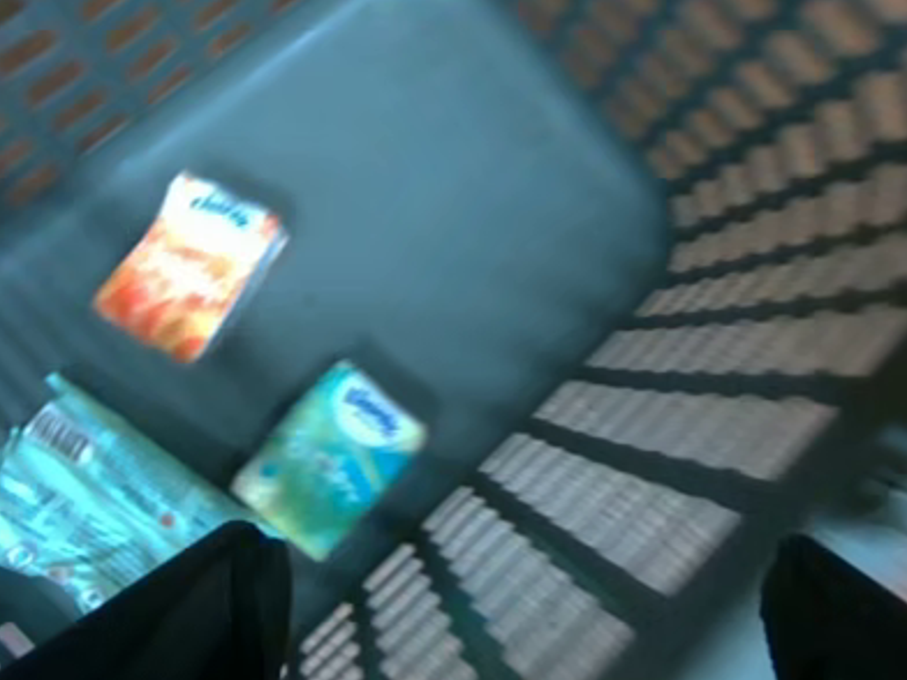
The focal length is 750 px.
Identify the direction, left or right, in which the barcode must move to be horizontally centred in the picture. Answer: right
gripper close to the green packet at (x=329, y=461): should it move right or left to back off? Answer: right
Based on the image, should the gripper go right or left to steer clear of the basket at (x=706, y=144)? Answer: left
